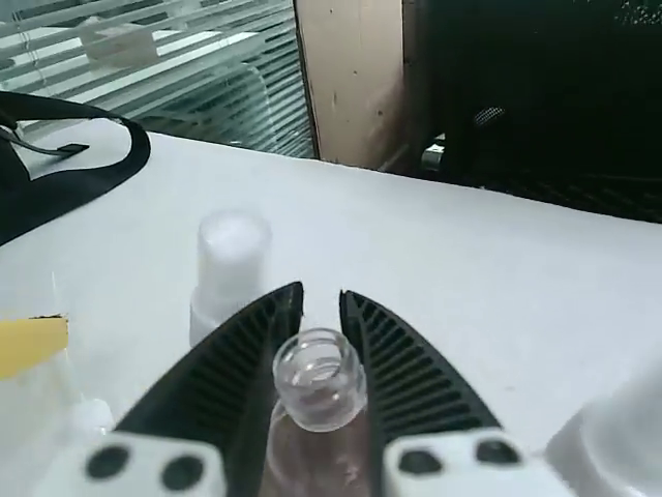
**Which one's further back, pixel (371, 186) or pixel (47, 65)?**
pixel (47, 65)

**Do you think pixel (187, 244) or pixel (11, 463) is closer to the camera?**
pixel (11, 463)

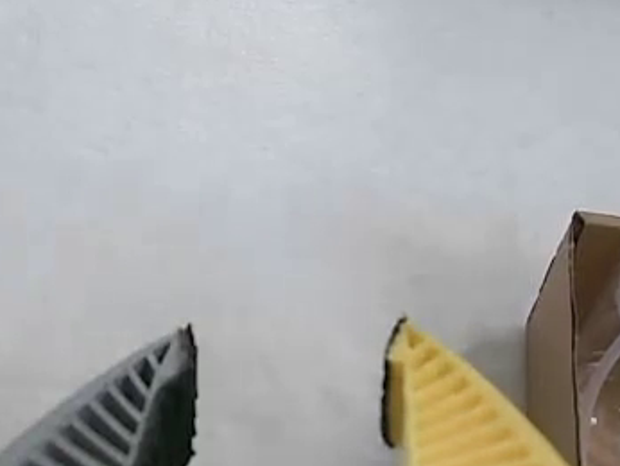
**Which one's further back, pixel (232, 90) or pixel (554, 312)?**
pixel (232, 90)

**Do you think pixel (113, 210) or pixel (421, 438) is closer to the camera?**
pixel (421, 438)

